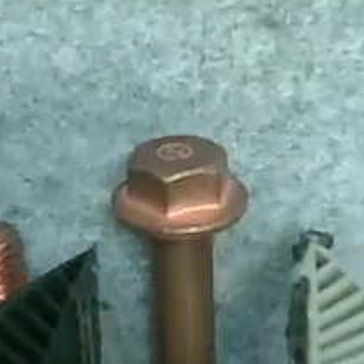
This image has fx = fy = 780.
Tell me the distance from the viewpoint to the copper bolt seen at column 180, row 301. I need it in centimetres.
12.4 centimetres
Need depth of point column 124, row 169 from the camera. I need it in centimetres.
12.7 centimetres
Is point column 202, row 92 out past 20 centimetres from the camera? (yes/no)
No
